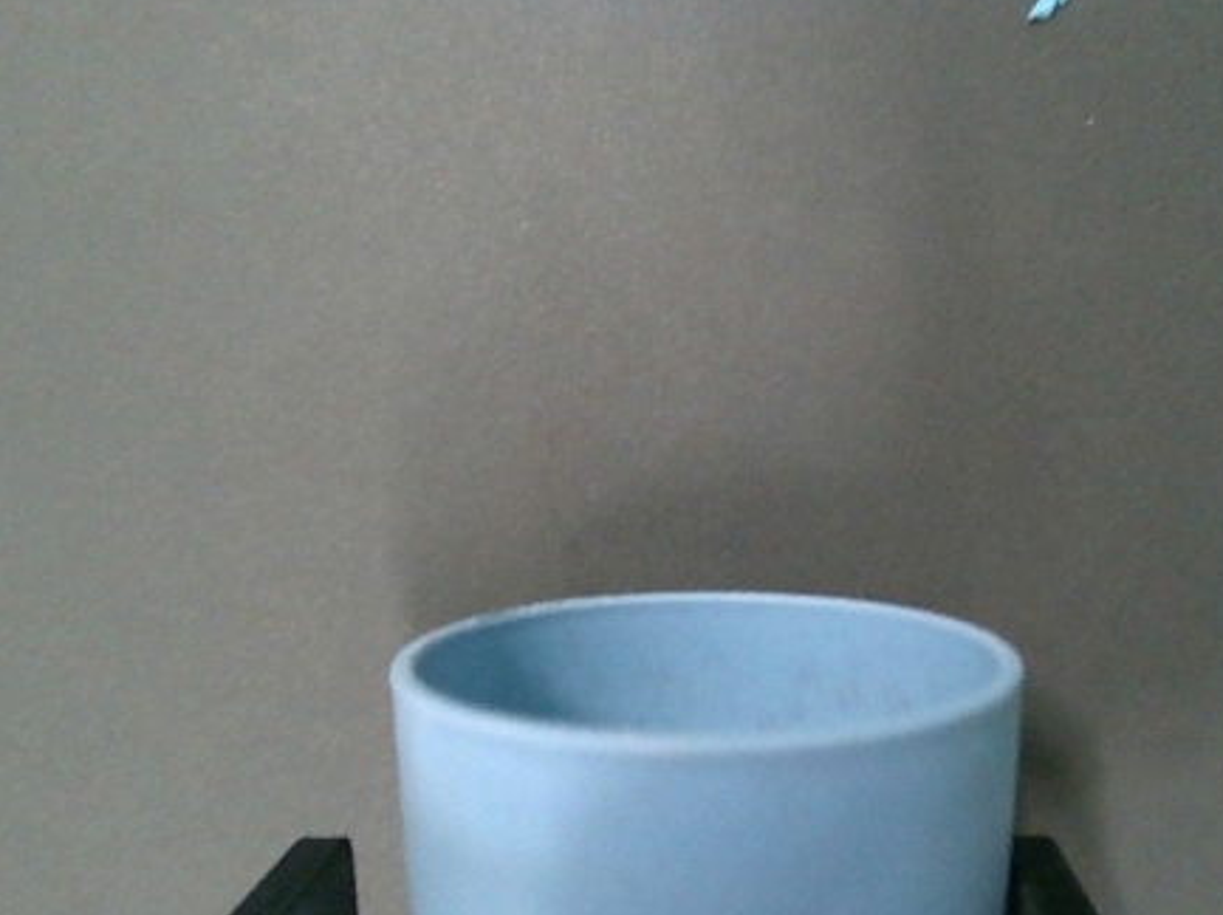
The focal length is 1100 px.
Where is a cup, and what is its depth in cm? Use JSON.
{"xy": [710, 823], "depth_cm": 11.2}
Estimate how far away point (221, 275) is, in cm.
19.4
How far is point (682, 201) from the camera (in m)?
0.188
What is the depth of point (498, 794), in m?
0.118
